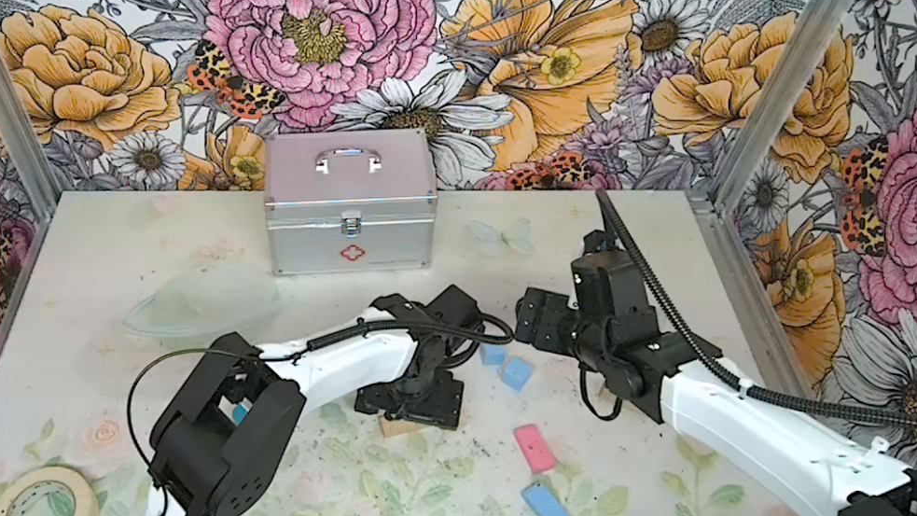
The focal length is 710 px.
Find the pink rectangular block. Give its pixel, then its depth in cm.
(541, 458), 92.6 cm
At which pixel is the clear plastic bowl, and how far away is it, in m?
(211, 299), 1.112 m
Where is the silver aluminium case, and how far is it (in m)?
(347, 203), 1.021 m
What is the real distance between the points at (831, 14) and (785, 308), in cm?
44.1
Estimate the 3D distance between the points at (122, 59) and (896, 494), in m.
1.023
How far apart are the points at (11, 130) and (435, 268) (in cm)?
70.2
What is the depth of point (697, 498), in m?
0.900
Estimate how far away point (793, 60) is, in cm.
104.7
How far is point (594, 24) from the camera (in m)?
1.030
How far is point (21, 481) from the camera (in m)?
0.876
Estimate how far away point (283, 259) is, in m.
1.095
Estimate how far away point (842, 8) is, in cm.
97.4
